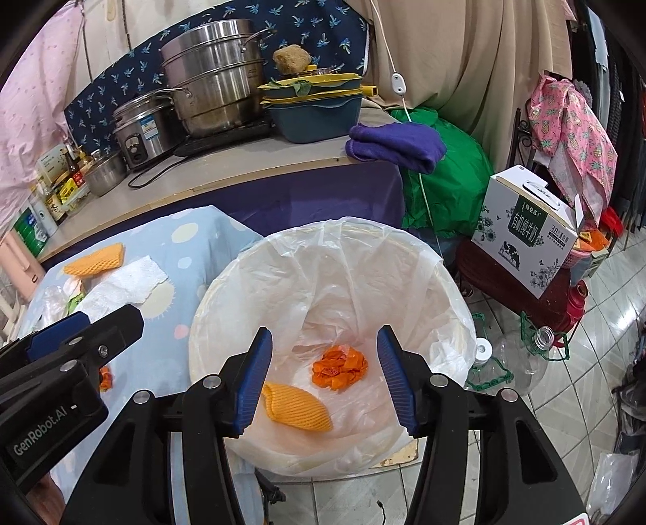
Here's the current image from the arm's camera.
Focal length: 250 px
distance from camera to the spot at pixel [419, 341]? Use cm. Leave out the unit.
24.9
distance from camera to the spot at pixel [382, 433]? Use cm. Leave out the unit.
12.9
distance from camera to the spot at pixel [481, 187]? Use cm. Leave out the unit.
53.6
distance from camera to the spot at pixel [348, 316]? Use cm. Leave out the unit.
37.7
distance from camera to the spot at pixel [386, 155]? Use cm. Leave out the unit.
38.9
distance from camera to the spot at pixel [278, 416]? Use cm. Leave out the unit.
26.5
